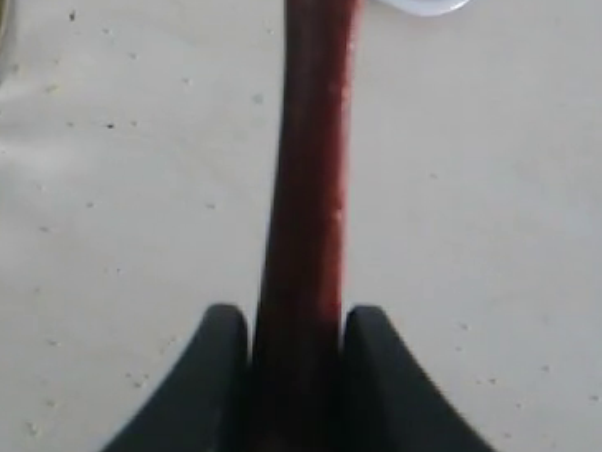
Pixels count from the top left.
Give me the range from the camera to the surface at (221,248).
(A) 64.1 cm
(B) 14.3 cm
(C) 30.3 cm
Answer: (C) 30.3 cm
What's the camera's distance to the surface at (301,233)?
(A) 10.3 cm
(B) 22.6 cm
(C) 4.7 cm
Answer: (A) 10.3 cm
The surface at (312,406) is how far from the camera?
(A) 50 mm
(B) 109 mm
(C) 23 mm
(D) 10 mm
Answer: (B) 109 mm
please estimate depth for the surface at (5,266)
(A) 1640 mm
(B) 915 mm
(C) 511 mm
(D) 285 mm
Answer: (D) 285 mm
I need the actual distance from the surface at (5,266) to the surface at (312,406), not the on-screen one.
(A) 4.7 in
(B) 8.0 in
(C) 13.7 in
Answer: (B) 8.0 in
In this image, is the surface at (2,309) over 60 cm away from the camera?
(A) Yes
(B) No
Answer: (B) No
